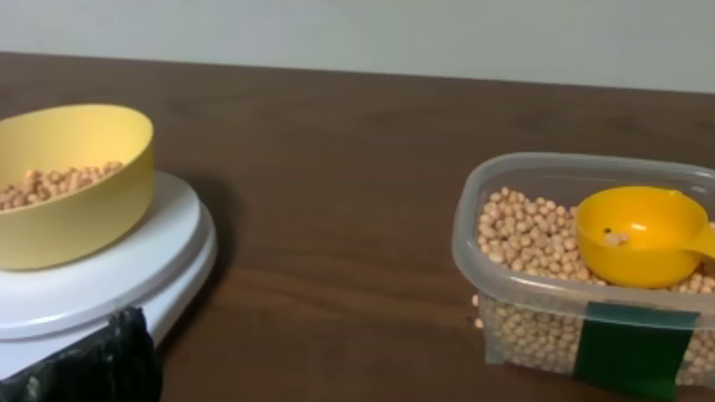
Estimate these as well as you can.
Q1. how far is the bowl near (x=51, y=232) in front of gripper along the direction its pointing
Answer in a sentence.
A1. Ignoring sideways offset, the bowl near (x=51, y=232) is ahead of the fingertips along the tool axis by 6.6 in.

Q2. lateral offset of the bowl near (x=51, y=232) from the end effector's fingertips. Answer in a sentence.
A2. To line the gripper up with the bowl near (x=51, y=232), it needs to move 7.4 in to the left.

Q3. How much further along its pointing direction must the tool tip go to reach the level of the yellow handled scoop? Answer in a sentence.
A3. Along where the gripper points, the separation between its tips and the yellow handled scoop is 7.7 in.

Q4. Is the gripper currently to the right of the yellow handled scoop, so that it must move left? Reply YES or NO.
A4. NO

